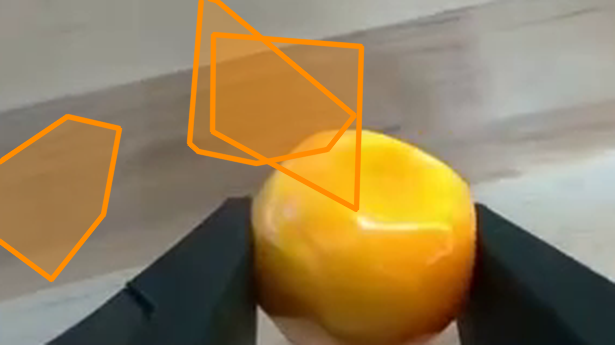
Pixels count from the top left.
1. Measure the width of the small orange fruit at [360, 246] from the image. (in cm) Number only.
3
